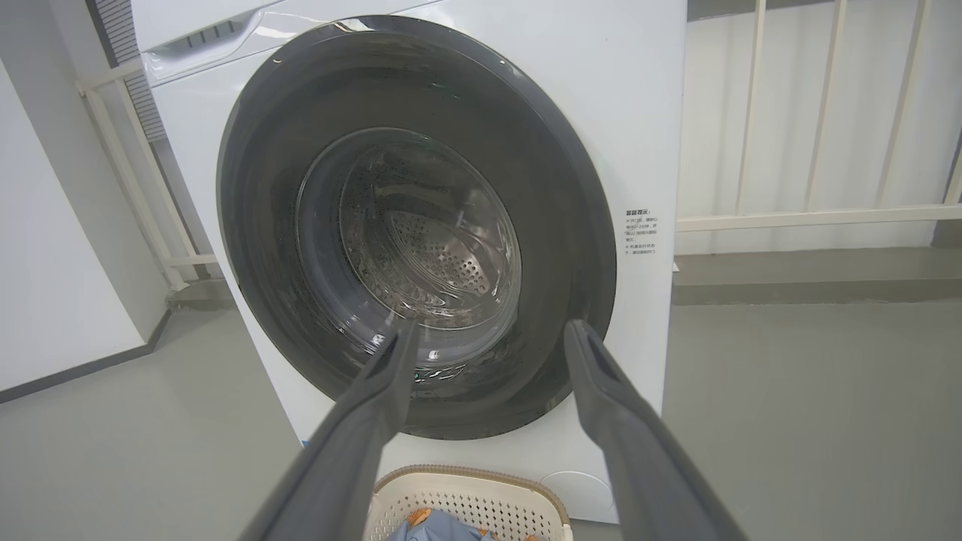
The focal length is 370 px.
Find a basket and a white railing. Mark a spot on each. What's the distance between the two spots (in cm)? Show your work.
Basket: pixel (502, 504), depth ~ 51.0 cm
White railing: pixel (111, 80), depth ~ 119.1 cm
Difference in the image plane ~ 160.8 cm
Depth difference = 119.1 - 51.0 = 68.1 cm
Distance = sqrt(difference in the image plane**2 + depth difference**2) = sqrt(160.8**2 + 68.1**2) = 174.6 cm
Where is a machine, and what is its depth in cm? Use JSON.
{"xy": [425, 145], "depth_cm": 37.3}
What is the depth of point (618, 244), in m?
0.365
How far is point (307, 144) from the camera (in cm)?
39.4
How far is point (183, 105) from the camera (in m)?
0.424
